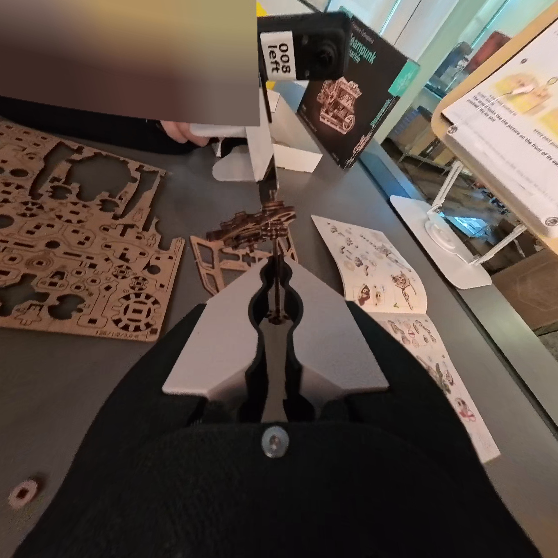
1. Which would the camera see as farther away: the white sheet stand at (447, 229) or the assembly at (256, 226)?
The white sheet stand.
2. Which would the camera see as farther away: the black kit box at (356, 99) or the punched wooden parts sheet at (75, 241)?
The black kit box.
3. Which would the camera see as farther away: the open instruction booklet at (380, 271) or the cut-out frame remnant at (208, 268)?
The open instruction booklet.
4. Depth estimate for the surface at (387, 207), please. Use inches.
17.8 in.
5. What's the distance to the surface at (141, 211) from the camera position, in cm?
21.0 cm.
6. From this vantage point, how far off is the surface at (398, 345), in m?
0.077 m.
